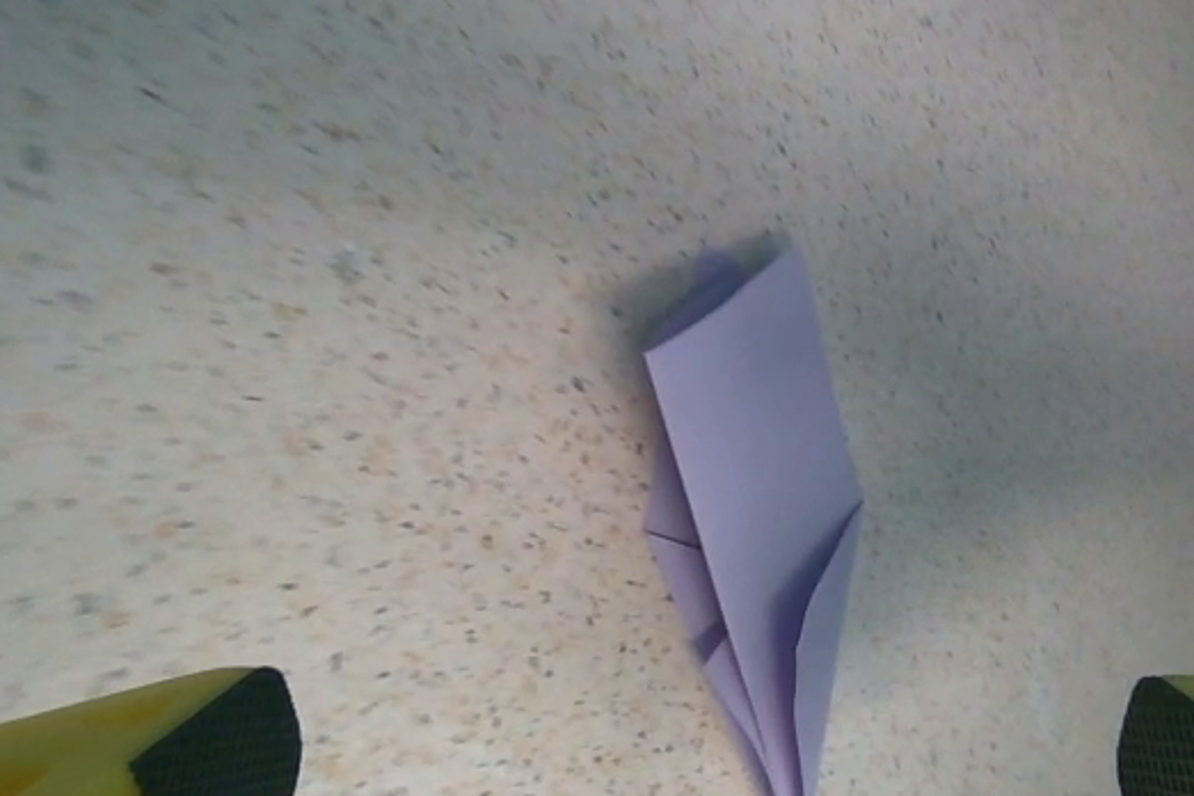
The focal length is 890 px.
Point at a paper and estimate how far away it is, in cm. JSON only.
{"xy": [751, 527], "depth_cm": 29.7}
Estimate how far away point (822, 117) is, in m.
0.338
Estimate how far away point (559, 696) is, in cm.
25.2
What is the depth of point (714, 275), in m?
0.297
